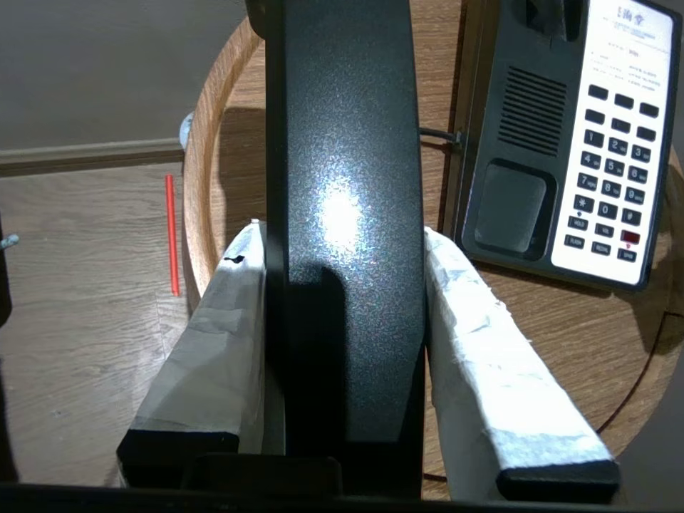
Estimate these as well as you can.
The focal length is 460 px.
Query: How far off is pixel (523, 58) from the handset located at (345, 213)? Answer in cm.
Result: 26.4 cm
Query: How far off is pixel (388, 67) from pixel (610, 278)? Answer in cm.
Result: 28.6 cm
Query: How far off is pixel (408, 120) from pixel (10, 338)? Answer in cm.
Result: 84.0 cm
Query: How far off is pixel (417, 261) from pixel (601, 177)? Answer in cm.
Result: 28.3 cm
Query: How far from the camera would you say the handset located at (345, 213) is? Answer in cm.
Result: 9.3 cm
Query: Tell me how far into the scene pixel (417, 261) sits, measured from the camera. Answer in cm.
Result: 9.4 cm
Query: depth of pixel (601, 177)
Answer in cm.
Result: 32.2 cm
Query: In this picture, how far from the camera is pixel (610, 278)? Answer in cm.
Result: 32.5 cm
